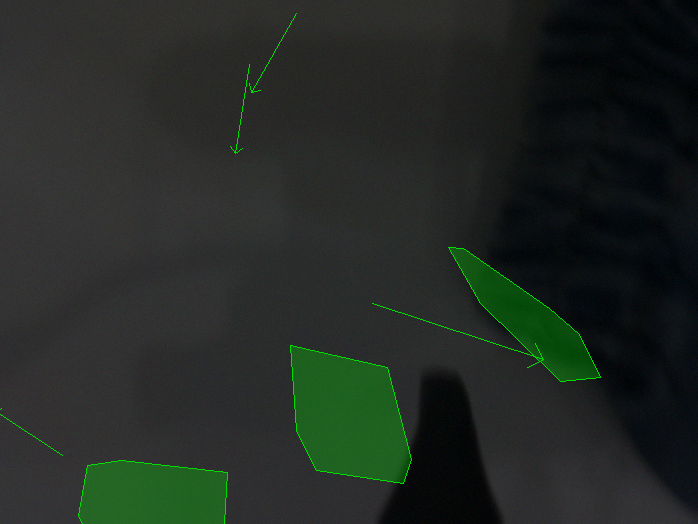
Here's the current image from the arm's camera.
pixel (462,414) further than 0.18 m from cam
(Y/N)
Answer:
N.
